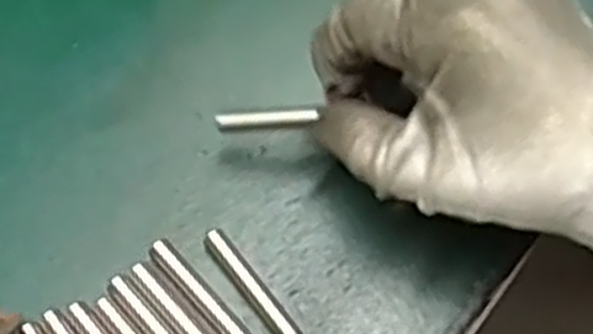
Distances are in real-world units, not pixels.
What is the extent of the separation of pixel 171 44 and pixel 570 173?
167 millimetres

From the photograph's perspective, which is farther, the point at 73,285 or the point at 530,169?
the point at 73,285

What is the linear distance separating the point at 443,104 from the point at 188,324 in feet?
0.374

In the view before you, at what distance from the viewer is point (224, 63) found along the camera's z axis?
360 mm

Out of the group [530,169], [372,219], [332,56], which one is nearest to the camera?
[530,169]

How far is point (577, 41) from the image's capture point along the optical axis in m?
0.284

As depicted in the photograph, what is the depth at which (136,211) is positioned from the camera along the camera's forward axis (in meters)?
0.337

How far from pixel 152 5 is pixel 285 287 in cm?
12.6

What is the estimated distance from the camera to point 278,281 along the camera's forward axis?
0.327m

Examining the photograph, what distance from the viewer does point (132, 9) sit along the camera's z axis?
0.372m

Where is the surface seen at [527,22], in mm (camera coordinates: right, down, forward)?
(68, -43, 277)

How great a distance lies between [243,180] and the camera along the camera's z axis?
34.2 cm

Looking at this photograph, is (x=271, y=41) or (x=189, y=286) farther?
(x=271, y=41)

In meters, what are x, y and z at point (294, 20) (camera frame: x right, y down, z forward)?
(-0.001, -0.057, 0.365)

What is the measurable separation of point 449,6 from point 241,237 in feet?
0.365

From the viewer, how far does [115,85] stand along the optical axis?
360 mm

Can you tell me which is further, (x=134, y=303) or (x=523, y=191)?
(x=134, y=303)

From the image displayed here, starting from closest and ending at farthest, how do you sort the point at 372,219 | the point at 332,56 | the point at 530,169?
1. the point at 530,169
2. the point at 332,56
3. the point at 372,219

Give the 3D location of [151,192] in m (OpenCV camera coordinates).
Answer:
(-0.052, 0.009, 0.339)

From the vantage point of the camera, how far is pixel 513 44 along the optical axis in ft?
0.889

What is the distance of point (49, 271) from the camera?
0.326 m

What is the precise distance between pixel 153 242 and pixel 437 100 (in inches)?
4.48

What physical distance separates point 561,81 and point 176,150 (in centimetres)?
14.3
